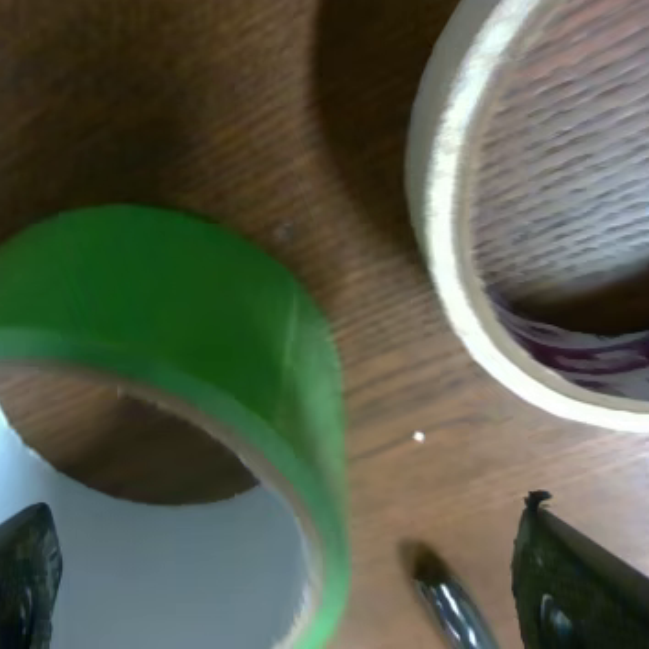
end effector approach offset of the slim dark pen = 4.7 cm
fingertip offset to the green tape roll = 2.3 cm to the left, 3.8 cm up, 0.9 cm forward
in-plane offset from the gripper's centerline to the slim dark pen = 4.4 cm to the right, 7.1 cm down
